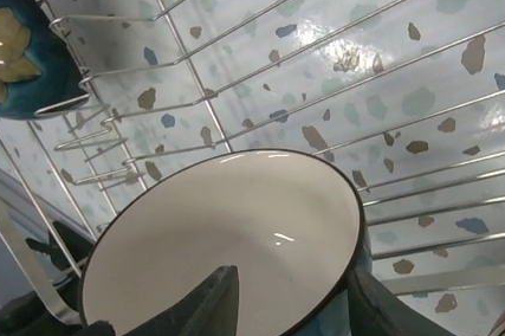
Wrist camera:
Measure the sideways offset of the dish rack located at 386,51 from the jaws. (Unit: cm) Leave out the unit. Count left as positive. -5.3
How far is the fingertip position from the white bowl located at 278,214? (Unit: cm) Leave out the unit. 7.1
tcp to the dish rack along the approach axis, how far
(Unit: cm) Leave out the unit. 16.4
